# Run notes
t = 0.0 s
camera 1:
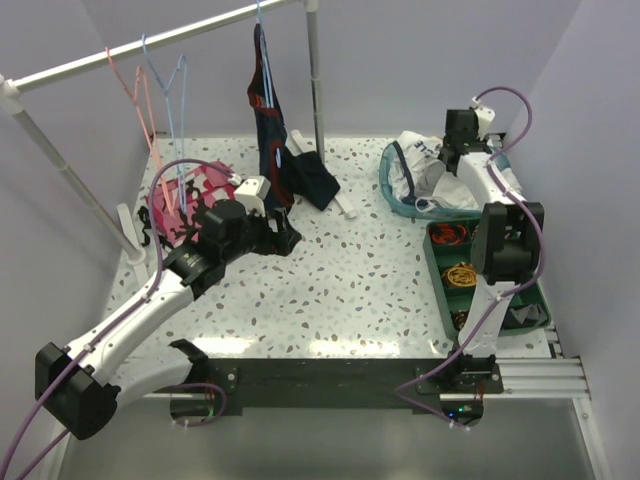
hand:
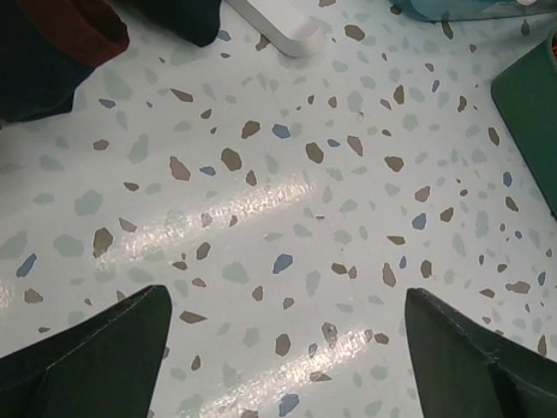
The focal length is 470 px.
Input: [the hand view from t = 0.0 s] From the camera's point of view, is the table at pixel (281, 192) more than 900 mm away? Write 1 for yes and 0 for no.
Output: 0
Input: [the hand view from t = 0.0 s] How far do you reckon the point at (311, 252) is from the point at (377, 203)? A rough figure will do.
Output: 77 mm.
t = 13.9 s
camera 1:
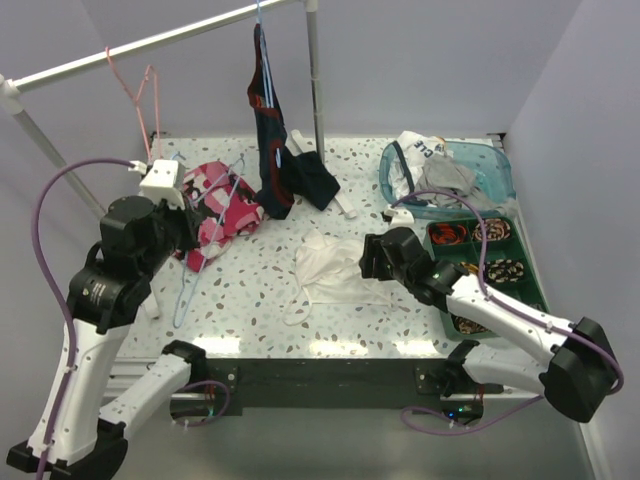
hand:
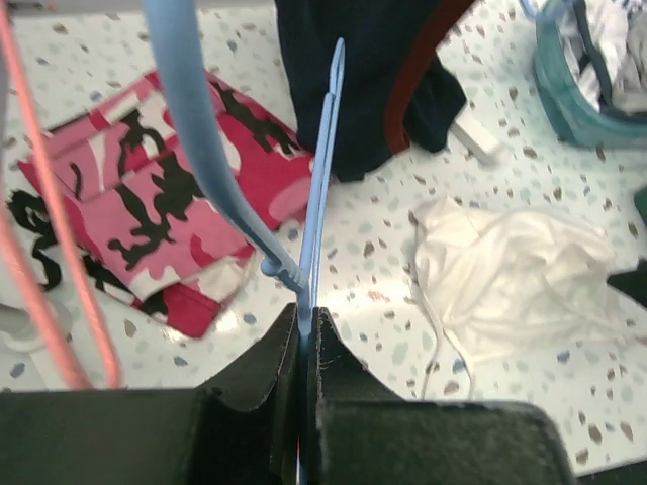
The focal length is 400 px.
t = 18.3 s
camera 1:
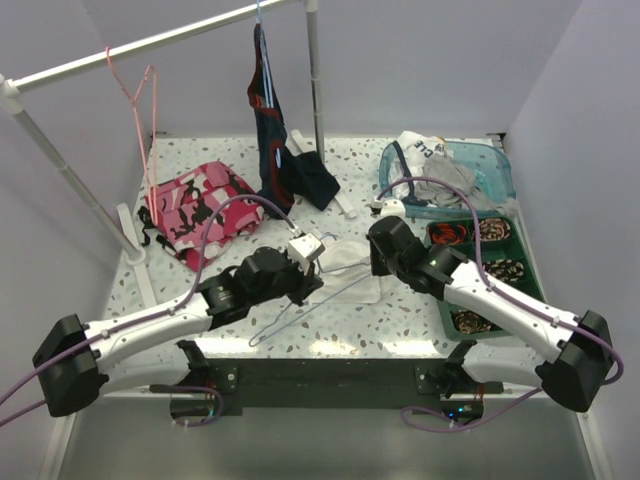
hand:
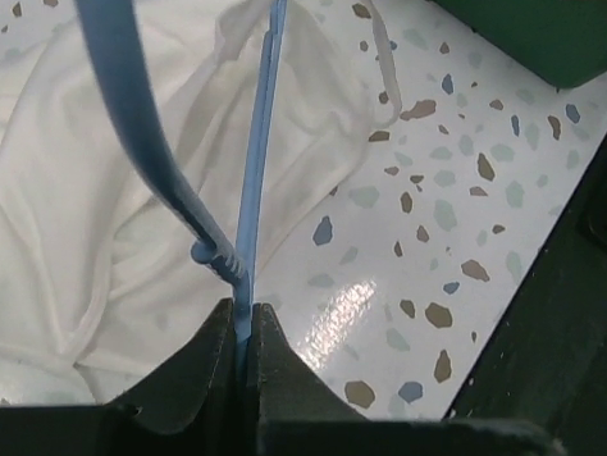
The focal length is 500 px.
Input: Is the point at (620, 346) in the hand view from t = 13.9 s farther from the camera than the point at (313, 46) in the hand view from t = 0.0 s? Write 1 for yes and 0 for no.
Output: 1
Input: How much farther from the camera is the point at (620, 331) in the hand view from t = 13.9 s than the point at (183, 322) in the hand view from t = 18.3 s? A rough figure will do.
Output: 224 mm.
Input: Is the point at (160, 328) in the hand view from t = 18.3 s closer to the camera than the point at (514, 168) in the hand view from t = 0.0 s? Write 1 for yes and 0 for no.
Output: 1
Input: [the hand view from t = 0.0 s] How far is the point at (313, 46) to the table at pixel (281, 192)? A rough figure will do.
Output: 124 mm.
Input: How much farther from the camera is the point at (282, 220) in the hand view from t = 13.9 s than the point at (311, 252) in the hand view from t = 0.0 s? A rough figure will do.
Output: 76 mm.
